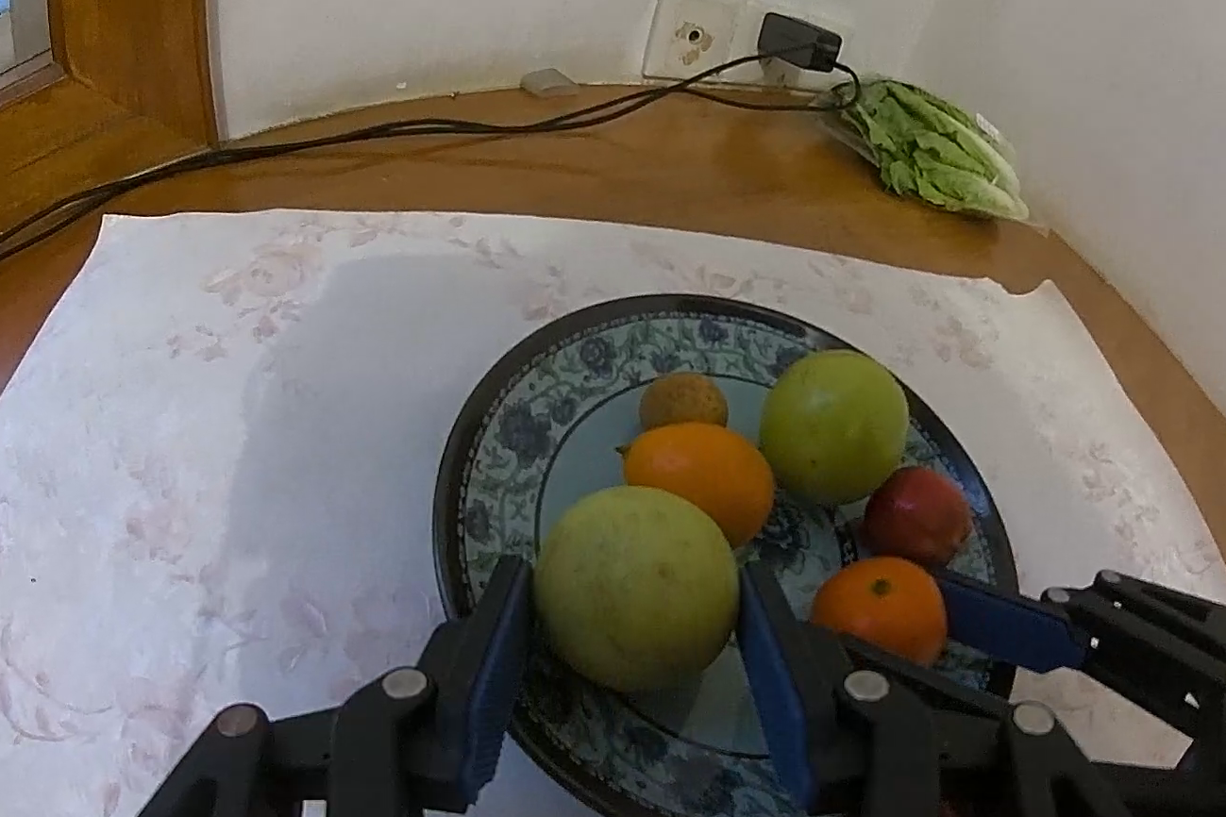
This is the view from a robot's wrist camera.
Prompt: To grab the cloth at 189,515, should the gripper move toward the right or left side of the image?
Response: left

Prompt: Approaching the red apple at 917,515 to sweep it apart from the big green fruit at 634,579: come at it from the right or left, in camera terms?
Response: left

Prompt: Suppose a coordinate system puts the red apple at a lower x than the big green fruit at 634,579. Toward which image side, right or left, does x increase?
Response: left

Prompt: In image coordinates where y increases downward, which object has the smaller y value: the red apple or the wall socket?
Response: the wall socket

